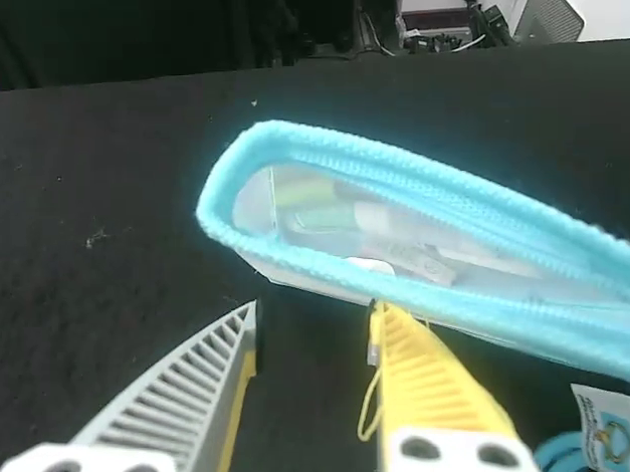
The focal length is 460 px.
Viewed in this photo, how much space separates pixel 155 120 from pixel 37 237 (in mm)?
152

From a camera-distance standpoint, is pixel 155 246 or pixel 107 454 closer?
pixel 107 454

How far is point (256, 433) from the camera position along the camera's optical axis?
265 millimetres

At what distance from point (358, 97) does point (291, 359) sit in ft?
0.881

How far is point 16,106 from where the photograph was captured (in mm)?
461

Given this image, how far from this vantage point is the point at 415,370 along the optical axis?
10.2cm

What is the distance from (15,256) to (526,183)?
405 mm

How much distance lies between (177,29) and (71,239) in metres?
0.445

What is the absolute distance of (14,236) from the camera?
36.3cm

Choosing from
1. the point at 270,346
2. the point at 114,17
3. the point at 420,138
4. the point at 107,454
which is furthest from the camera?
the point at 114,17

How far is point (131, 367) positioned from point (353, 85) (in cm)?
32.5

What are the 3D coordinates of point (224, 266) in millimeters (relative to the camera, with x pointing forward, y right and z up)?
(335, -67, -23)

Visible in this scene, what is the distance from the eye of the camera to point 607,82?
43.6 cm

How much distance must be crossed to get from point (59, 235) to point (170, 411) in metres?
0.323

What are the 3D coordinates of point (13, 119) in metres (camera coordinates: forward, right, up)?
(0.449, -0.301, 0.117)

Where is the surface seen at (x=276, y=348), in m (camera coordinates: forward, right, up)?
(0.294, -0.025, -0.073)

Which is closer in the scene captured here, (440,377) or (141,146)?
(440,377)

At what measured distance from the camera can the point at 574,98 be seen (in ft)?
1.396

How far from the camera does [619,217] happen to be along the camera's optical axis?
1.131 feet

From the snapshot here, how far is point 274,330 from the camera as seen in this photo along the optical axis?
11.90 inches

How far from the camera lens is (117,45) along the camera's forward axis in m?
0.712

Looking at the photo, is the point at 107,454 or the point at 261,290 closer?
the point at 107,454

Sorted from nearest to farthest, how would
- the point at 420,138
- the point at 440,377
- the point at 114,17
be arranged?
the point at 440,377
the point at 420,138
the point at 114,17
